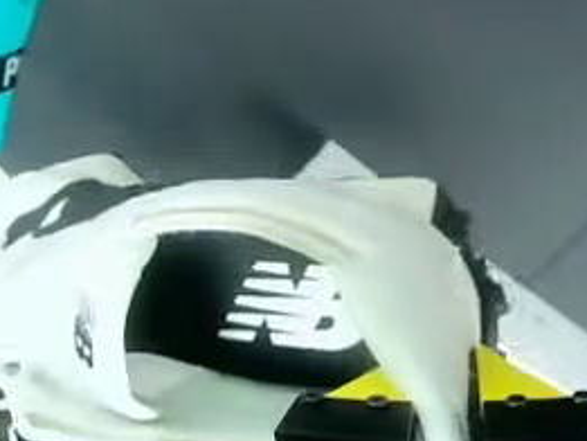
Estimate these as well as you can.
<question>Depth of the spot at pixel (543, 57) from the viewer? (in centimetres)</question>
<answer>About 30.8 centimetres.</answer>
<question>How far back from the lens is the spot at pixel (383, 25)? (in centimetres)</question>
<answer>About 34.2 centimetres.</answer>
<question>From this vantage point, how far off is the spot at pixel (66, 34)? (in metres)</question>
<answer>About 0.452 metres.</answer>
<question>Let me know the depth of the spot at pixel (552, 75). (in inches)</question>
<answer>About 12.2 inches.</answer>
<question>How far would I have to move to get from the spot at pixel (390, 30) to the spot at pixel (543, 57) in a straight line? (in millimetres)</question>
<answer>About 122 millimetres.</answer>
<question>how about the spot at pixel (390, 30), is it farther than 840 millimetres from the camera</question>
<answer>Nope.</answer>
